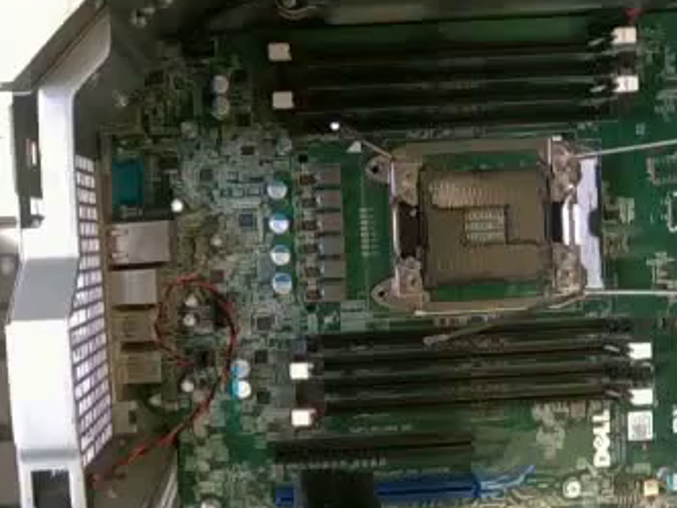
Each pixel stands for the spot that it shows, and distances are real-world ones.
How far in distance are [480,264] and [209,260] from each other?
121 mm

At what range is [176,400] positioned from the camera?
0.357 metres

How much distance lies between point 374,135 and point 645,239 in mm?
130

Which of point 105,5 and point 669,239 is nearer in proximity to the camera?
point 105,5

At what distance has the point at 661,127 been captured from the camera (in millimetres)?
370

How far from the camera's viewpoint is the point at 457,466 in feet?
1.208

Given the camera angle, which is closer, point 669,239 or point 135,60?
point 135,60

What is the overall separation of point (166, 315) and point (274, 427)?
0.231 feet

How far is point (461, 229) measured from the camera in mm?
365

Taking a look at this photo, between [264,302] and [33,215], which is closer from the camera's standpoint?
[33,215]

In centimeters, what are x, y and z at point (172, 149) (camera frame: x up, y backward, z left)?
(4.7, -35.7, 7.5)

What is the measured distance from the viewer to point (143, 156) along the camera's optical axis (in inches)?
13.92

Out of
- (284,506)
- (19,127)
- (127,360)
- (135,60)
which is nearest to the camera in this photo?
(19,127)

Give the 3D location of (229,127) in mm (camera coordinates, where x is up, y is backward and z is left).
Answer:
(56, -358, 49)

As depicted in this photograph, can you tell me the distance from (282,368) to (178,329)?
0.164 feet

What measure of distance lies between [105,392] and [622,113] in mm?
254

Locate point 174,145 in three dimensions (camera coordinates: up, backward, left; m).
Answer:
(0.048, -0.357, 0.074)

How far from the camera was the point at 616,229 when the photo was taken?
370mm

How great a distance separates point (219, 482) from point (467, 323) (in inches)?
5.28

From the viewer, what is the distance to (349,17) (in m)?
0.357

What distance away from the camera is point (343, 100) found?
0.358 meters

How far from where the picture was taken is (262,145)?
35.9cm

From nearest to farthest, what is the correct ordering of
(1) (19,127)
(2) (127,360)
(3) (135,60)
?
1. (1) (19,127)
2. (3) (135,60)
3. (2) (127,360)
